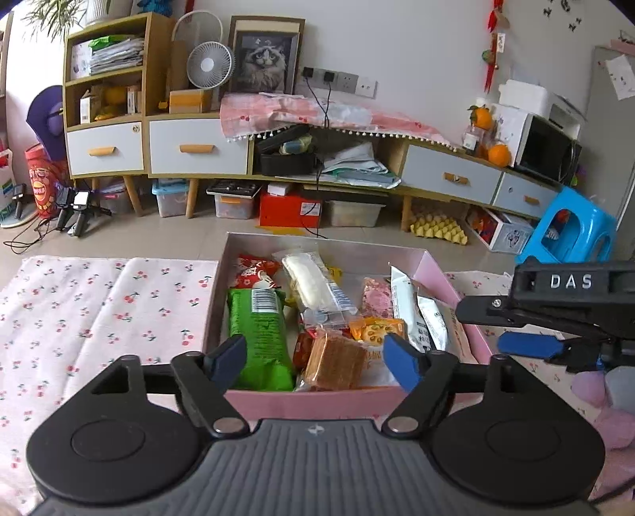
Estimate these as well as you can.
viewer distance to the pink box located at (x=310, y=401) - 0.18 m
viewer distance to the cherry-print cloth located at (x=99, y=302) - 0.26 m
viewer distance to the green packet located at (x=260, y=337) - 0.21 m
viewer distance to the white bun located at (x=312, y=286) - 0.27 m
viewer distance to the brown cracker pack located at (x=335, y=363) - 0.19 m
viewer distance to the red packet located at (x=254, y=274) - 0.28 m
